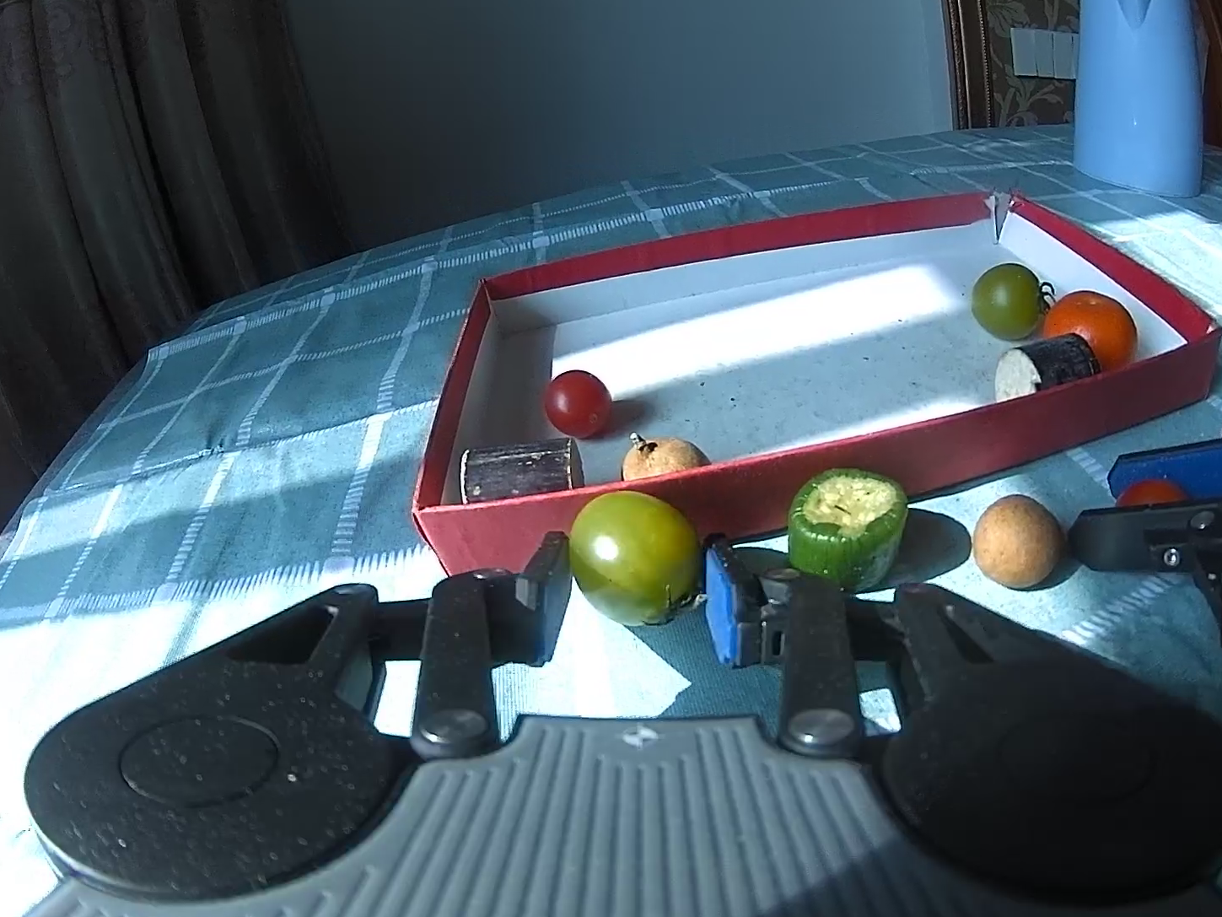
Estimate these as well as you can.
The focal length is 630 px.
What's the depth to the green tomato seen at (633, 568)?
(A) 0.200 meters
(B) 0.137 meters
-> B
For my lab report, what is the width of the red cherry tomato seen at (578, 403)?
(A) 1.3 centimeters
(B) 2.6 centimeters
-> B
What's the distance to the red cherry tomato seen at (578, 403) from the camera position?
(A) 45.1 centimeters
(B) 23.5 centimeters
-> B
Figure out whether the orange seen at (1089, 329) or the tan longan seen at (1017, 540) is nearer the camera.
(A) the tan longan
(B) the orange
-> A
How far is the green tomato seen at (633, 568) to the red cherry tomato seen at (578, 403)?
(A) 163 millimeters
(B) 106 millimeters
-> B
